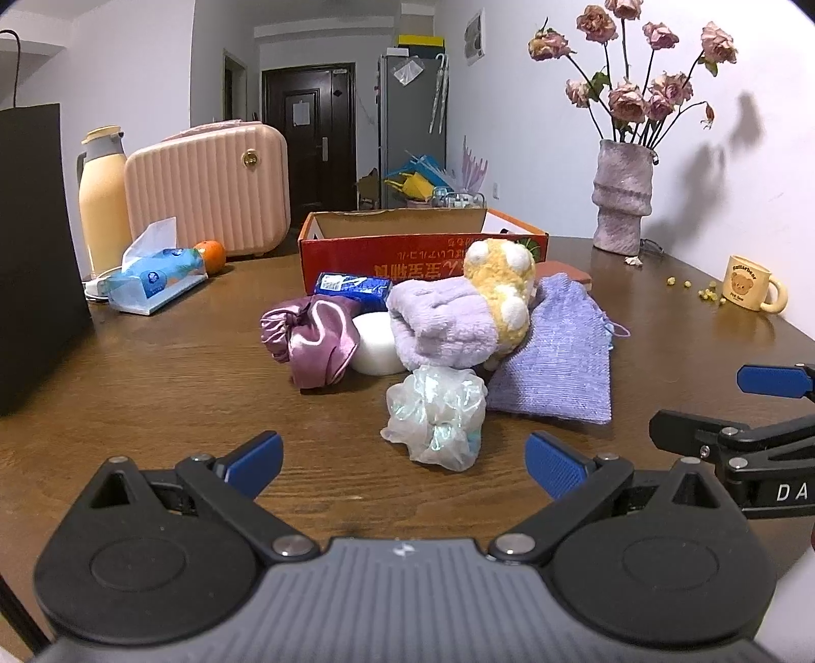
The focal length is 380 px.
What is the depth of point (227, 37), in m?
2.455
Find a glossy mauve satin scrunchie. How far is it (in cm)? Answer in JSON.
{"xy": [312, 332], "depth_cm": 28.4}
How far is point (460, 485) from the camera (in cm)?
20.8
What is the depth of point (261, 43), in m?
3.385
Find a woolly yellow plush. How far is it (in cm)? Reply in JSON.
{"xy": [499, 268], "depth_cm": 28.8}
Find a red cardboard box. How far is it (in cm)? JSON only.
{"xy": [397, 245], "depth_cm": 45.2}
